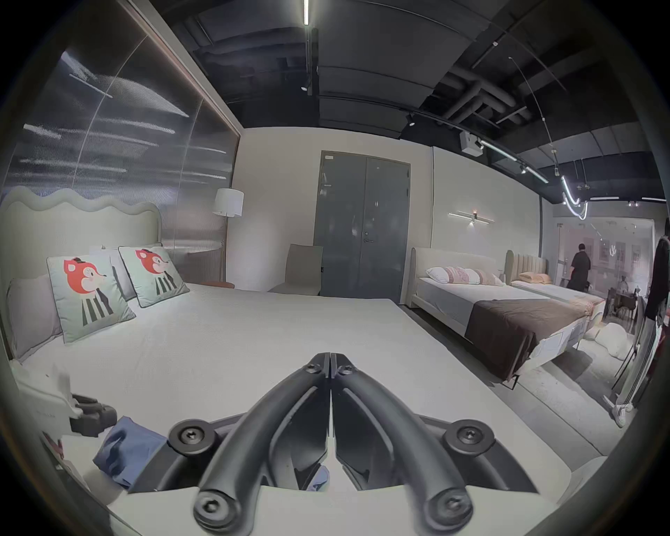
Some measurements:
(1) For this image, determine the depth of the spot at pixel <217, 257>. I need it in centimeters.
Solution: around 253.6 centimeters
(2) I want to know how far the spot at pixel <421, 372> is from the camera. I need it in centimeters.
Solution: around 54.1 centimeters
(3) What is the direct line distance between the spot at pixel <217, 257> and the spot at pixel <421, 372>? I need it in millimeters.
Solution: around 2843 millimeters
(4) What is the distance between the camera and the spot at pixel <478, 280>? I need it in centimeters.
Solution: around 248.5 centimeters
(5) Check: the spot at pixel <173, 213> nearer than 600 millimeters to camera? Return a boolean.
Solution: false
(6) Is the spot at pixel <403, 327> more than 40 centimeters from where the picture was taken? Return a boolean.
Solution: true
